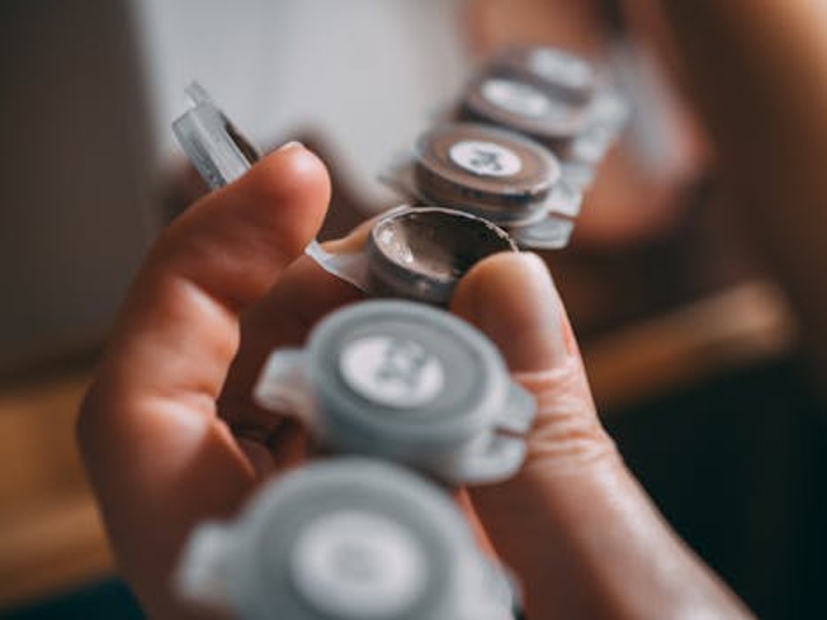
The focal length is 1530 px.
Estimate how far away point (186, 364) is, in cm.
25.1
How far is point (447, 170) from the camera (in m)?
0.282
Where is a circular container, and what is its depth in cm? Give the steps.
Position in the image: (402, 392)
Edge pixels: (271, 356), (530, 427)
Apparent size = √((530 - 271)² + (427 - 356)²) = 269 px
Real size ≈ 3.8 cm
Distance = focal length × real size / apparent size = 1530 × 3.8 / 269 = 21.6 cm
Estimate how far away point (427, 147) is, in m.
0.291
